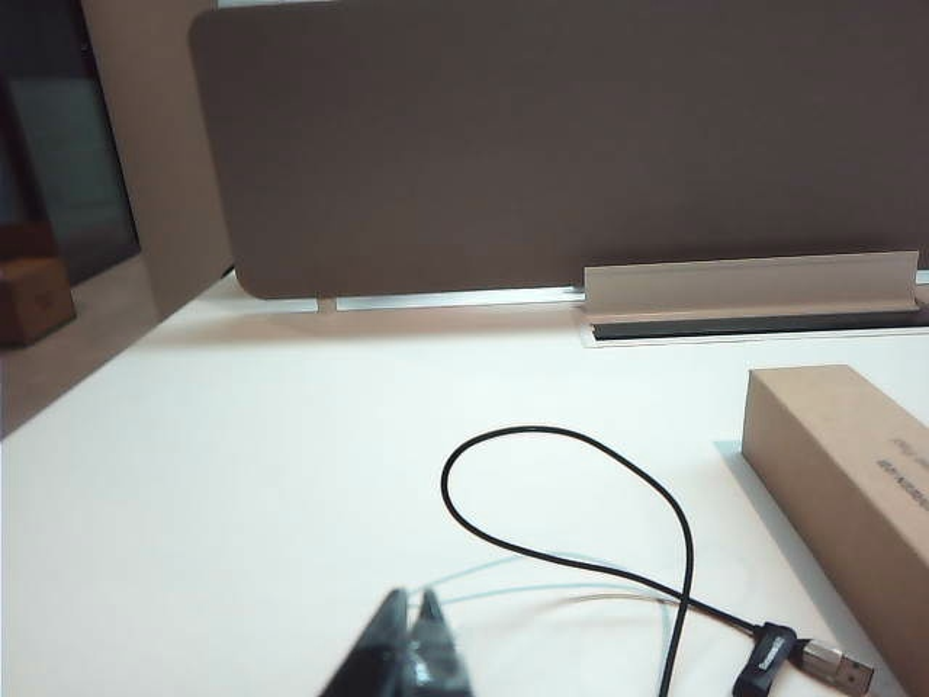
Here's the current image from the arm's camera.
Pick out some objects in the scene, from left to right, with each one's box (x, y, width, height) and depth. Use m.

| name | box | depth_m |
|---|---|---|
| brown cardboard box | [0, 257, 75, 87] | 3.136 |
| dark gray divider panel | [192, 0, 737, 298] | 0.743 |
| black USB cable | [440, 425, 434, 272] | 0.304 |
| brown cardboard box | [743, 366, 186, 331] | 0.337 |

